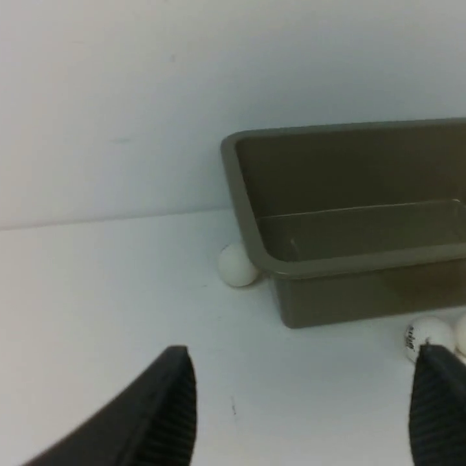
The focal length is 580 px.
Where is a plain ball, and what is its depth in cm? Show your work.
Position in the image: (237, 270)
Edge pixels: (224, 248), (246, 285)
Apparent span = sqrt((246 - 224)**2 + (285 - 248)**2) = 43 px
Actual span ~ 3.9 cm
Depth = focal length * actual span / apparent span = 580 * 3.9 / 43 = 52.6 cm
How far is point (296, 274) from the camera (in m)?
0.412
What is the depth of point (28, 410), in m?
0.420
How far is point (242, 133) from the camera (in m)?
0.576
